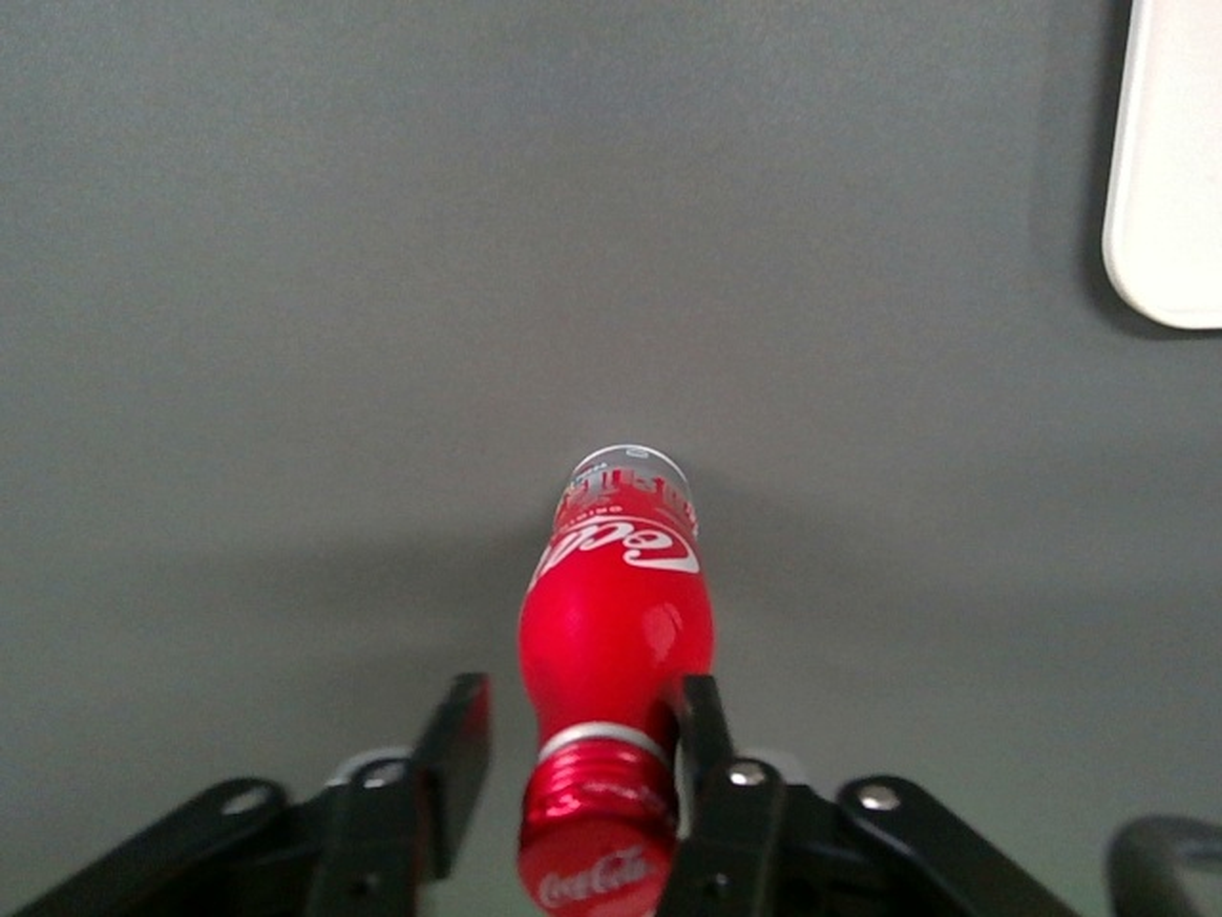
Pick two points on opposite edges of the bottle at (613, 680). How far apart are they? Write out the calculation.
Physical span ~ 3.4 cm
Opposite edges: (523, 680), (678, 681)
Span in pixels = sqrt((678 - 523)**2 + (681 - 680)**2) = 155 px
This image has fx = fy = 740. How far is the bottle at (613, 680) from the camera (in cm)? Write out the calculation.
Depth = focal length * physical span / span in pixels = 740 * 3.4 / 155 = 16.2 cm
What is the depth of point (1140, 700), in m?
0.312
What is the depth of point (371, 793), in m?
0.104
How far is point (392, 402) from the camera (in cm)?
28.4
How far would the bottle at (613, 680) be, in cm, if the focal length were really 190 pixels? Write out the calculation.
Depth = focal length * physical span / span in pixels = 190 * 3.4 / 155 = 4.2 cm
